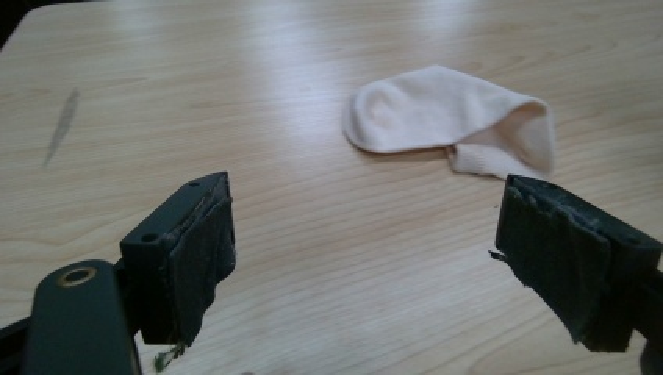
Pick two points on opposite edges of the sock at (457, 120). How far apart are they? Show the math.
Real size ≈ 12.9 cm
Endpoints: (354, 96), (552, 143)
Size in pixels = √((552 - 354)² + (143 - 96)²) = 204 px
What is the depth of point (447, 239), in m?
0.184
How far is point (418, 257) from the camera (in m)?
0.176
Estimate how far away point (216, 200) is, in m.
0.085
